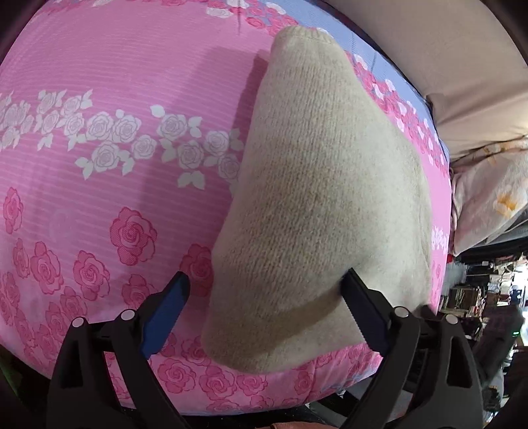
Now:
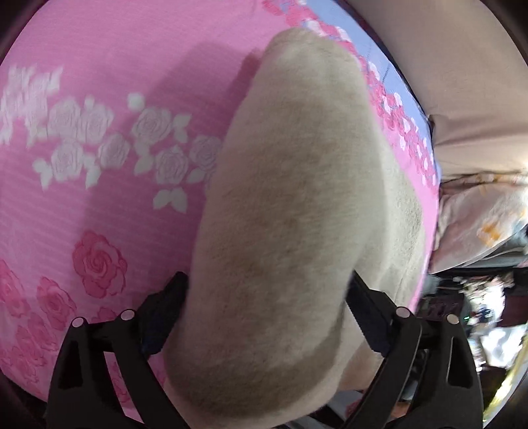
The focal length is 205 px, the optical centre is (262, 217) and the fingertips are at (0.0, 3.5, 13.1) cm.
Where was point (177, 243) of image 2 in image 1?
[198, 213]
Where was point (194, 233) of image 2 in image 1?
[212, 205]
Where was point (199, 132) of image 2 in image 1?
[209, 129]
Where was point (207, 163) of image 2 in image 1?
[218, 151]
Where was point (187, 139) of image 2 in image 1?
[201, 134]
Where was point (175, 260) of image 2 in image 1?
[196, 227]
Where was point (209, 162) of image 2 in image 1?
[219, 150]
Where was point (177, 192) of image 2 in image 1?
[196, 174]
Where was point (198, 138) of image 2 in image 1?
[210, 132]
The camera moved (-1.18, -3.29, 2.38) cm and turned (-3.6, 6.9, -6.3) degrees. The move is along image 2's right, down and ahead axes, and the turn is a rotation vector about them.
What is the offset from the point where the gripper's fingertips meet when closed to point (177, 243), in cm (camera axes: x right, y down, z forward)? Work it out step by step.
Same point in image 1: (198, 213)
Lens distortion: small
With the camera's turn undone = (198, 213) rotated by (3.6, -6.9, 6.3) degrees = (171, 191)
Parallax in y = 191 − 243 = -52 px
Pixels from centre = 191 − 217 = -26 px
Depth = (focal length × move down − pixels from centre × move ahead) / parallax = (205 × (-3.29) − (-26) × 2.38) / (-52) = (-674.45 − (-61.88)) / (-52) = -612.57 / (-52) = 11.8 cm
Right of the camera ≈ -5.3 cm
Down from the camera ≈ 1.6 cm
Offset = (right, down, depth) − fingertips = (-5.3, 1.6, 11.8) − (0.0, 3.5, 13.1) = (-5.3, -1.9, -1.3) cm
Would the fingertips close on that exact spot? no
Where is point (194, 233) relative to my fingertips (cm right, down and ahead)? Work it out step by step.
Same point in image 1: (212, 205)
Lens distortion: small
With the camera's turn undone = (212, 205) rotated by (3.6, -6.9, 6.3) degrees = (187, 184)
Parallax in y = 184 − 233 = -49 px
Pixels from centre = 184 − 217 = -33 px
Depth = (focal length × move down − pixels from centre × move ahead) / parallax = (205 × (-3.29) − (-33) × 2.38) / (-49) = (-674.45 − (-78.54)) / (-49) = -595.91 / (-49) = 12.2 cm
Right of the camera ≈ -4.2 cm
Down from the camera ≈ 1.0 cm
Offset = (right, down, depth) − fingertips = (-4.2, 1.0, 12.2) − (0.0, 3.5, 13.1) = (-4.2, -2.5, -0.9) cm
Would the fingertips close on that exact spot? no
